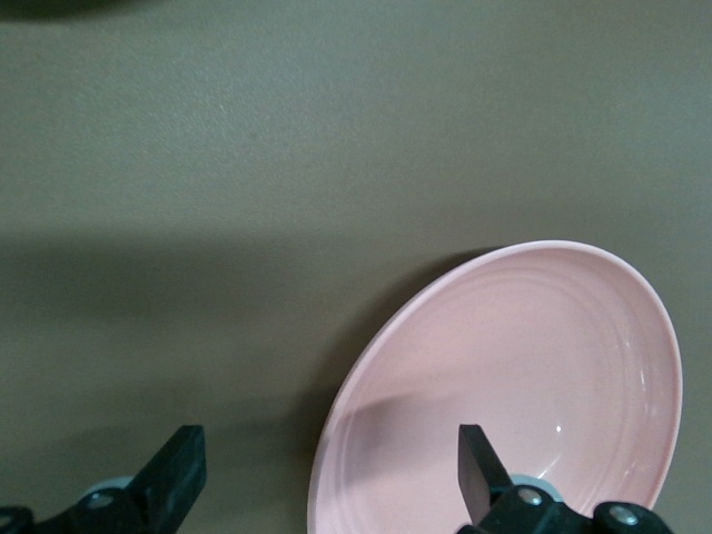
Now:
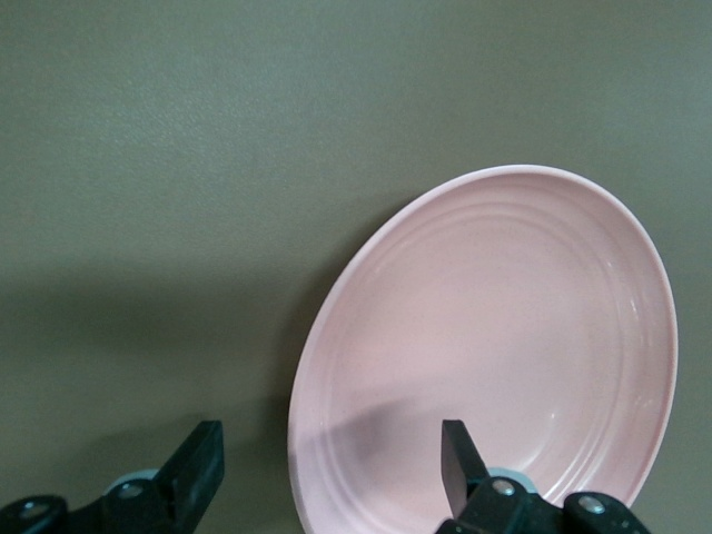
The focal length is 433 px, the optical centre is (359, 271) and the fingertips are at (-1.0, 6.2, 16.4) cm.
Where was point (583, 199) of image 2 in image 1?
[595, 264]
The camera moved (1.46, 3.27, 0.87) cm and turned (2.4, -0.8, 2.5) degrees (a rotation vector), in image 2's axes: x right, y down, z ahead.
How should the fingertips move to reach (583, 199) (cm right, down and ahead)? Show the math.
Same point in image 1: (595, 264)
Lens distortion: small
Corrected for the turn = (595, 264) rotated by (-2.4, 0.8, -2.5) degrees = (603, 272)
Disparity in y = 272 - 199 = 73 px
Pixels from centre = 272 - 271 = 1 px
Depth = (focal length * move down - pixels from centre * move ahead) / disparity = (433 * 3.27 - 1 * 0.87) / 73 = (1415.91 - 0.87) / 73 = 1415.04 / 73 = 19.4 cm
Right of the camera = (x - centre x) * depth / focal length = (583 - 359) * 19.4 / 433 = 10.0 cm
Down from the camera = (y - centre y) * depth / focal length = (199 - 271) * 19.4 / 433 = -3.2 cm
From the fingertips = (right, down, depth) - fingertips = (10.0, -3.2, 19.4) - (-1.0, 6.2, 16.4) = (11.0, -9.4, 3.0) cm
Is that point where the fingertips would close? no
